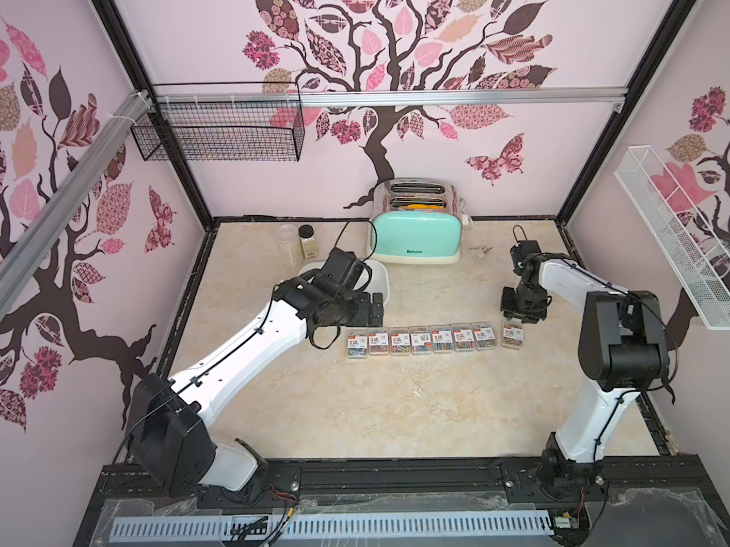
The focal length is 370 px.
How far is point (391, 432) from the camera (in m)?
0.82
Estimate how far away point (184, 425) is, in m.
0.40
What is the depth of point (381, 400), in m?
0.87
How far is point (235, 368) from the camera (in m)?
0.46
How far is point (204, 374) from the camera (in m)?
0.45
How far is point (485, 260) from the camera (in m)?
1.12
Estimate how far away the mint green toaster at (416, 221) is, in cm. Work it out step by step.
Real size ≈ 24.4 cm
Edges: (370, 221), (461, 221)
Apparent size = 461 - 370 = 91 px
Depth = focal length * real size / apparent size = 370 * 24.4 / 91 = 99.2 cm
